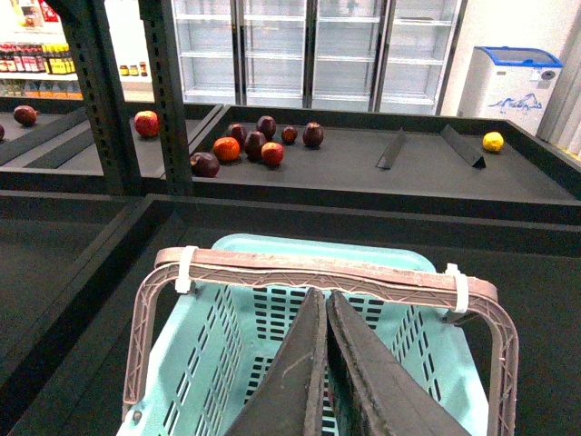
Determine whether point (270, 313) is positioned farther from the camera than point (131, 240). no
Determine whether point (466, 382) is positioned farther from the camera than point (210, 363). no
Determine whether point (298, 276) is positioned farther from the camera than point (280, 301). no
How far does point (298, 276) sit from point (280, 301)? 0.272 metres
